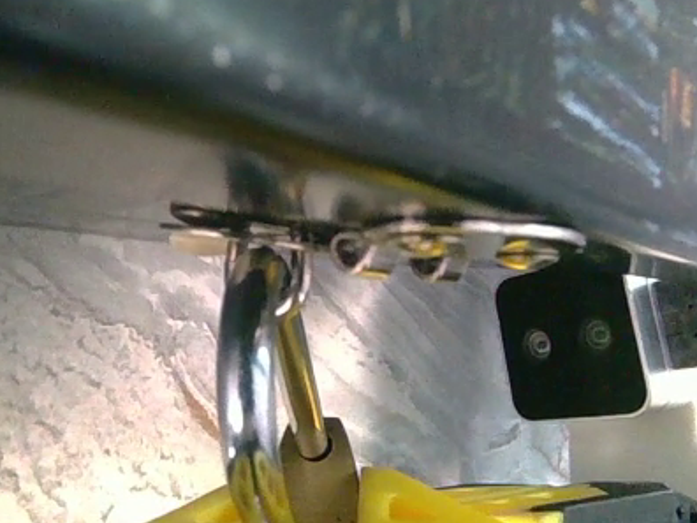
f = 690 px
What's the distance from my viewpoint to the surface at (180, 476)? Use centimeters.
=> Somewhere near 12.7 cm.
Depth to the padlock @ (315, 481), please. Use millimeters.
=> Depth: 86 mm.
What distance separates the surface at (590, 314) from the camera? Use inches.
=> It's roughly 7.2 in from the lens.
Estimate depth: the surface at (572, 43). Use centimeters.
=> The depth is 6.3 cm.
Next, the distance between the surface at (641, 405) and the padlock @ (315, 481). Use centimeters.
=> Approximately 11.2 cm.
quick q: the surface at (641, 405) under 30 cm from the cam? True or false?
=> true
